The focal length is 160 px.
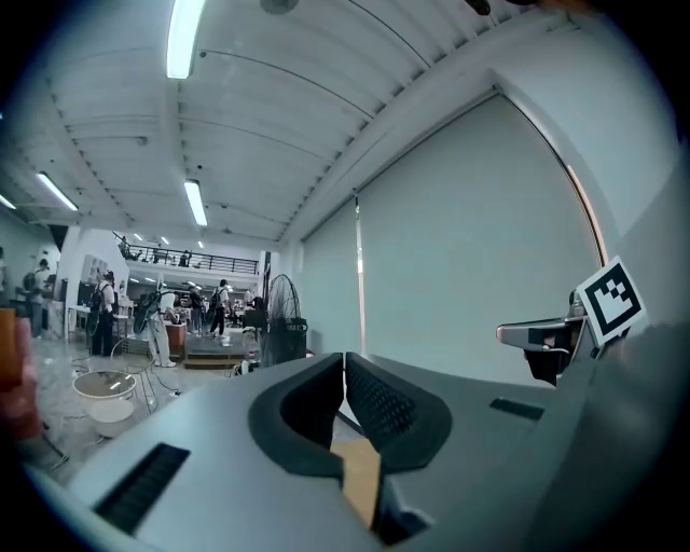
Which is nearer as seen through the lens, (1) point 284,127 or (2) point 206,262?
(1) point 284,127

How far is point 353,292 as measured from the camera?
2082 mm

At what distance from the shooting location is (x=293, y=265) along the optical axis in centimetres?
389.5

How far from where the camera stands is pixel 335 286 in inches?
96.87

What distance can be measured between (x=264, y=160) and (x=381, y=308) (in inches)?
103.52

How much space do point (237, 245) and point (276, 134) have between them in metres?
3.494

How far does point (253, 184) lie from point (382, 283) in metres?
2.751

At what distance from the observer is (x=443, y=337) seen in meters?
1.070

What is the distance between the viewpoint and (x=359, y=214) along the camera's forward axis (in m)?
2.174

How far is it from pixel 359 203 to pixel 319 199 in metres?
0.815

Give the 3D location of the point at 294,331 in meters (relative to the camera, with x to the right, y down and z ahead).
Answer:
(-0.431, 0.490, 1.286)

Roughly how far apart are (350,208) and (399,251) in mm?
1221

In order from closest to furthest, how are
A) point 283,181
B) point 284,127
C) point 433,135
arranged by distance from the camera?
point 433,135 < point 284,127 < point 283,181

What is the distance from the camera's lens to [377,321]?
1665 millimetres

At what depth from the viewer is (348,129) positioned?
1.670 m

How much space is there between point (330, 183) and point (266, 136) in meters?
1.133

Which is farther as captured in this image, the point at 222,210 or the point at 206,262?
the point at 206,262

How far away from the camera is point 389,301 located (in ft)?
5.159

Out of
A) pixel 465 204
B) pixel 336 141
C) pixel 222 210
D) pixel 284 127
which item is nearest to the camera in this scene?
pixel 465 204

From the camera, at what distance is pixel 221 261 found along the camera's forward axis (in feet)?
17.895

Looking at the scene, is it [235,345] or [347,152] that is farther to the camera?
[235,345]

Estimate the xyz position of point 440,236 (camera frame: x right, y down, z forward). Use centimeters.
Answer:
(76.0, -29.5, 120.2)

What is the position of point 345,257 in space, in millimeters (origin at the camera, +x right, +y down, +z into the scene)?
(-15, -229, 2337)
